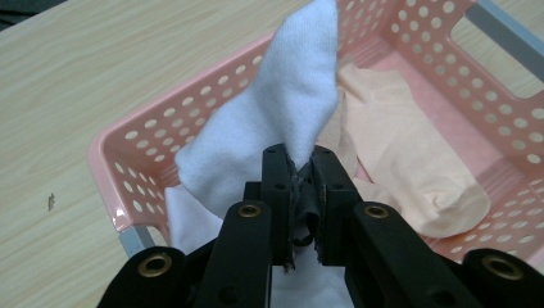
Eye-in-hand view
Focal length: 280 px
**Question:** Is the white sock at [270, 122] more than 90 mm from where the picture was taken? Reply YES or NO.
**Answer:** YES

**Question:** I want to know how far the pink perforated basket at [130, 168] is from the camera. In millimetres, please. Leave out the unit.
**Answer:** 202

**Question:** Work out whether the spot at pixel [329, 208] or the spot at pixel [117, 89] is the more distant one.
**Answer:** spot at pixel [117, 89]

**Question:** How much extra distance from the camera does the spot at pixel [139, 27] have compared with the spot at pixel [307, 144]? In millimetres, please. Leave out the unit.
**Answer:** 206

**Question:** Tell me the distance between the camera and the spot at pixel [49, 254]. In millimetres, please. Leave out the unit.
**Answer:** 236

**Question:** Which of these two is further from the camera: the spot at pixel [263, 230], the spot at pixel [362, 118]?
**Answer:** spot at pixel [362, 118]

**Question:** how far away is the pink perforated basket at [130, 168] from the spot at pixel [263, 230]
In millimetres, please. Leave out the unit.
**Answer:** 170

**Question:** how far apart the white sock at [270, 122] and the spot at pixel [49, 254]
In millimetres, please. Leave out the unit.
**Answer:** 243

